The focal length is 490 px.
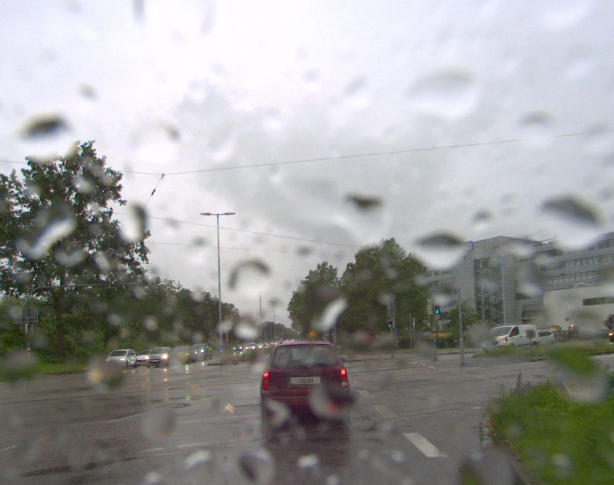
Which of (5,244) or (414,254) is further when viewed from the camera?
(414,254)

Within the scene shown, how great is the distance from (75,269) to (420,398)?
148 feet

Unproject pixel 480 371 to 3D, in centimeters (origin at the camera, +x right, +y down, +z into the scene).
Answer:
(643, 472, 1790)

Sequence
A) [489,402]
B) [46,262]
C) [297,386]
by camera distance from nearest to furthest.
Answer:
[489,402], [297,386], [46,262]

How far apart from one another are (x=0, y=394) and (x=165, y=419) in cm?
1076

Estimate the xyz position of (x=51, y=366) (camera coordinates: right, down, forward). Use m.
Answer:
(-20.41, 9.62, 36.77)

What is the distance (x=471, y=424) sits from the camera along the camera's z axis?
7935 mm

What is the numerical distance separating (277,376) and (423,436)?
2.53 m

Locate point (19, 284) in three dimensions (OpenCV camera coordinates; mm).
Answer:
(-26917, 3753, 44213)

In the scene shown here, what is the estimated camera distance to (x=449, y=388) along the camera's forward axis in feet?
42.1

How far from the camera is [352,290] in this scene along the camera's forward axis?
75972mm

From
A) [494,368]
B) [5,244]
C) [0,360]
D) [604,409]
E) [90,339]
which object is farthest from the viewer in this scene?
[90,339]

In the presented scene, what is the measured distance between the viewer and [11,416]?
10.1 meters

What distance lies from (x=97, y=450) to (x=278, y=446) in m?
2.83

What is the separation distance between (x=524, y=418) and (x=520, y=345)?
30.3 m

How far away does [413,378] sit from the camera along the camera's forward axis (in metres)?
16.2

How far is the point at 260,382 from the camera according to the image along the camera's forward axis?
26.3 ft

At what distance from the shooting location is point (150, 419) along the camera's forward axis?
9015mm

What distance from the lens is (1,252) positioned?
3950cm

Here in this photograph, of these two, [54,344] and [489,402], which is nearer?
[489,402]

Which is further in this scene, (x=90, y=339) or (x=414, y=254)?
(x=414, y=254)

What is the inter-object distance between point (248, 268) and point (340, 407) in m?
26.0

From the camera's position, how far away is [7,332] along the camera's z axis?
44.2 meters
